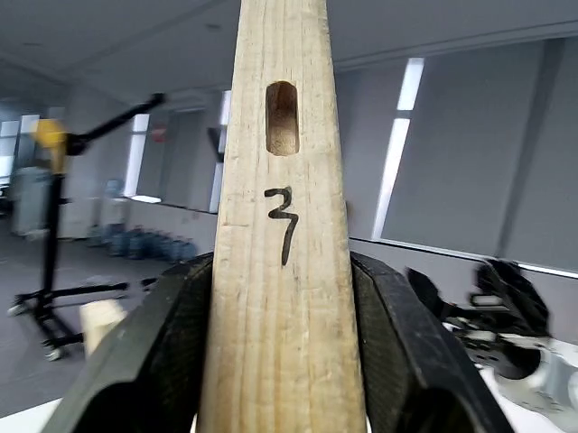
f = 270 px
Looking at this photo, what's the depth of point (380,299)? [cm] The depth is 6.5 cm.
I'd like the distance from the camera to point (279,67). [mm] 102 mm or so.
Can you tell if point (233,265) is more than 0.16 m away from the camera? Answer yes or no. No.
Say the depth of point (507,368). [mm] The depth is 290 mm.
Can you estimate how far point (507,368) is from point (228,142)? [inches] Close to 14.3 in.
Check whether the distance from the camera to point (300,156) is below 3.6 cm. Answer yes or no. No.
